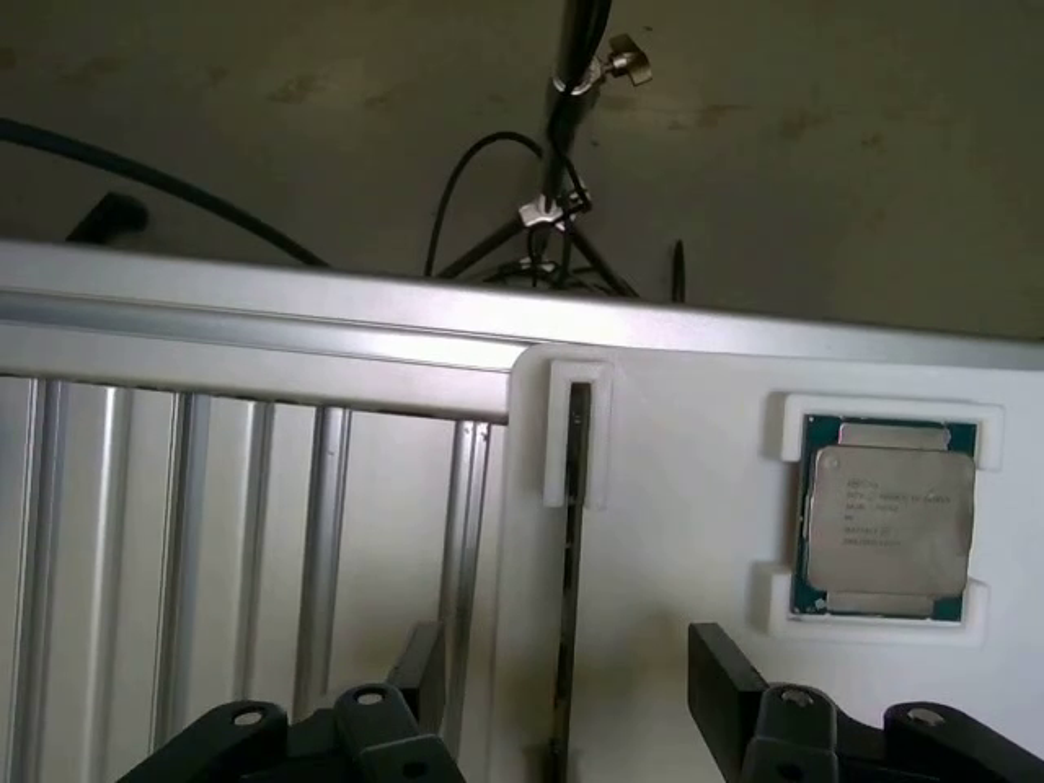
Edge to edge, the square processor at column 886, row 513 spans 4.4 cm.
